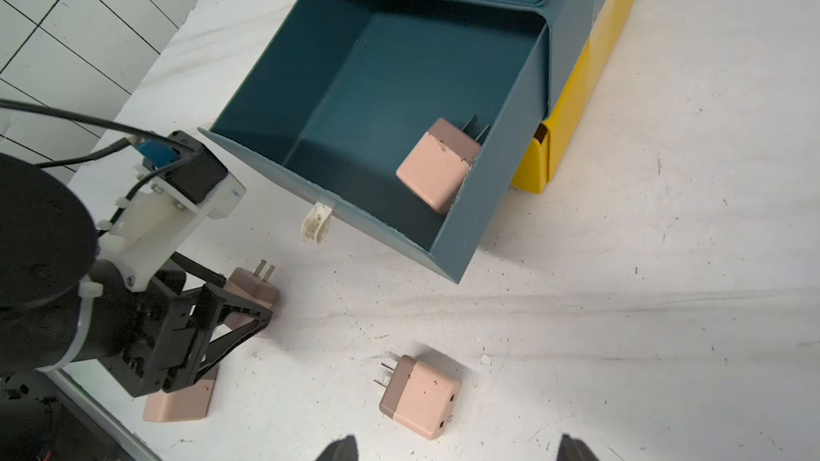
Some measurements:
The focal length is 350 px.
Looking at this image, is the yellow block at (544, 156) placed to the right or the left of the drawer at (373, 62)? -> right
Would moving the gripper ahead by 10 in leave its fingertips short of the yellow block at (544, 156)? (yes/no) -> No.
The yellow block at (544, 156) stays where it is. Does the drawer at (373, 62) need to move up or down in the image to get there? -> down
